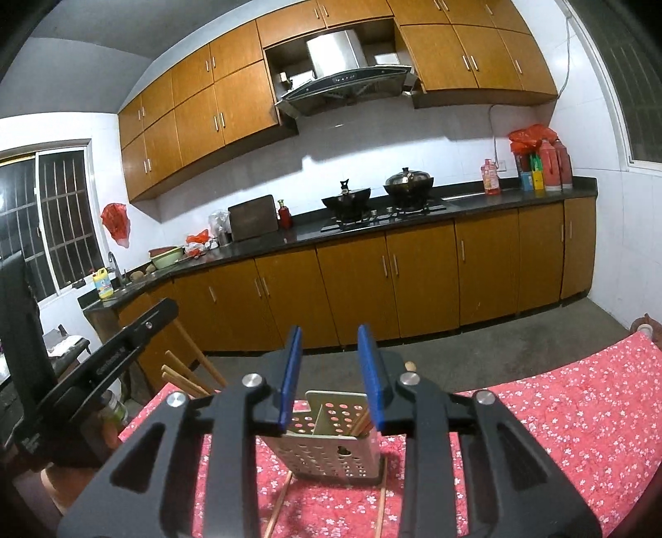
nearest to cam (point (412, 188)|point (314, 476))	point (314, 476)
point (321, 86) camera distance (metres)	1.17
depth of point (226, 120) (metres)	1.38
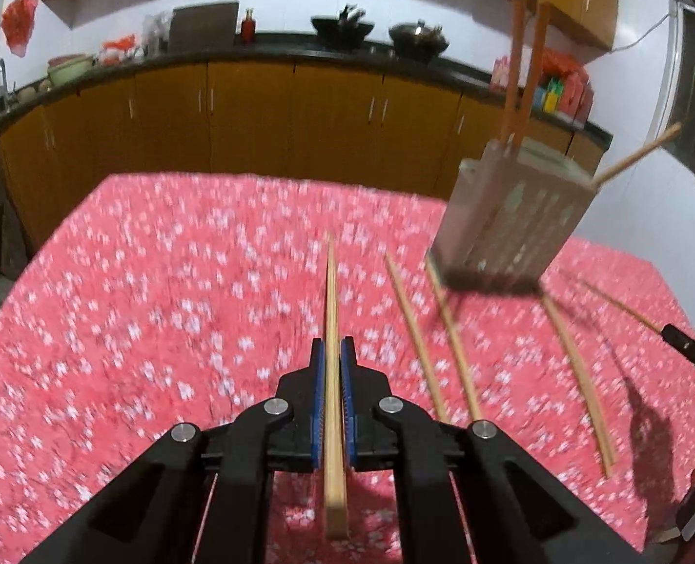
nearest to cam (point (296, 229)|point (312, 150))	point (296, 229)
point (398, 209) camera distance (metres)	0.36
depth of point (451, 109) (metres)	1.15
